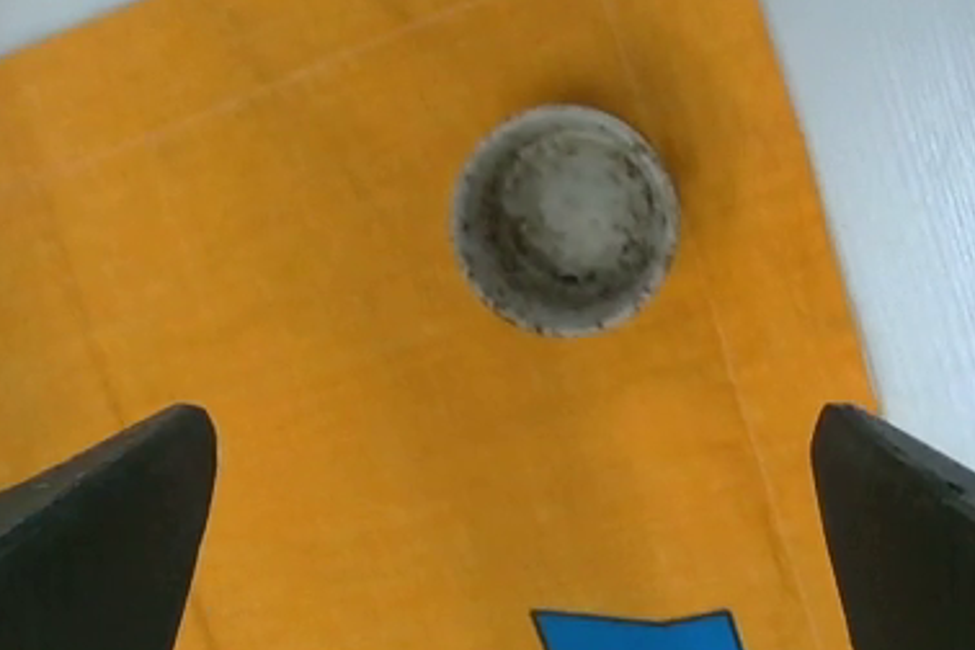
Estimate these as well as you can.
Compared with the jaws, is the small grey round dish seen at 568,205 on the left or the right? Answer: right
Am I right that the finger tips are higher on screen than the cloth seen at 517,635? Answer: yes
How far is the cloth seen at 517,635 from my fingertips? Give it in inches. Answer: 10.4
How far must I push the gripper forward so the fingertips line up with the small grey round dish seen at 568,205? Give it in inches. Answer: 6.4
